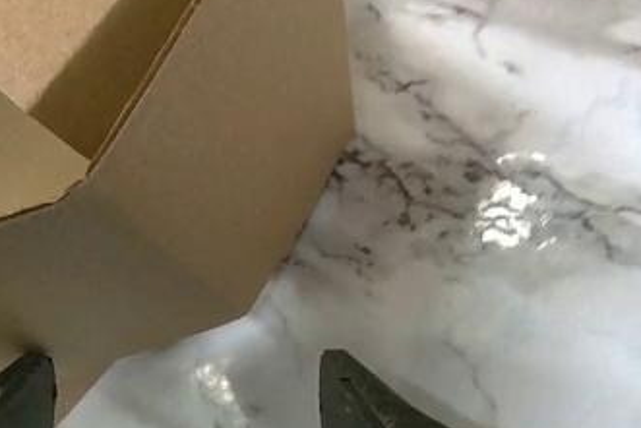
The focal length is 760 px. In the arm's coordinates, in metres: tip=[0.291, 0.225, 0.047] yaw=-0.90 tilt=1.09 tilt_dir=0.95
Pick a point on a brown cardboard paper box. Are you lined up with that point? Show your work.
Brown cardboard paper box: at (35, 90)
Going straight down, the gripper lands at: (253, 372)
Error right in the image ≈ 0.015 m, ignoring height (the point only appears left of the landing spot because of the viewpoint)
Error up in the image ≈ 0.033 m
Image right, in the arm's axes = (cos(yaw), sin(yaw)) = (cos(-0.90), sin(-0.90)) = (0.622, -0.783)
Image up, in the arm's axes = (-sin(yaw), cos(yaw)) = (0.783, 0.622)
Move = error right × image right + error up × image up = 0.015 × (0.622, -0.783) + 0.033 × (0.783, 0.622) = (0.035, 0.009) m
Target = tip + move = (0.291, 0.225) + (0.035, 0.009) = (0.326, 0.234) m
Length of the move = √(0.035² + 0.009²) = 0.036 m
Lined up (within 0.02 m)? 0.036 ≥ 0.02, so no
